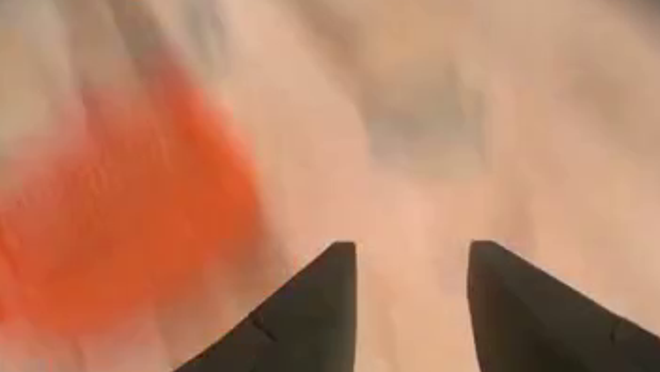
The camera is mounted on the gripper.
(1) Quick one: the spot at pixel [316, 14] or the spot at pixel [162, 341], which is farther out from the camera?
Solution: The spot at pixel [316, 14]
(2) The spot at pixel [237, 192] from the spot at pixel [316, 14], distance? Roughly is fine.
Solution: Around 16 centimetres
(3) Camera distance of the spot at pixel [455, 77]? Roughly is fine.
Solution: Around 39 centimetres
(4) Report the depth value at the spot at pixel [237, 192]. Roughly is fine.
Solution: Around 37 centimetres
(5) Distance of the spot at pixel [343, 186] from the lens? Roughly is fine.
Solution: Around 36 centimetres
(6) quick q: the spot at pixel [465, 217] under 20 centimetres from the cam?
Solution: Nope
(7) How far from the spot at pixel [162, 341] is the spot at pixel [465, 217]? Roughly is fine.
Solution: Around 18 centimetres
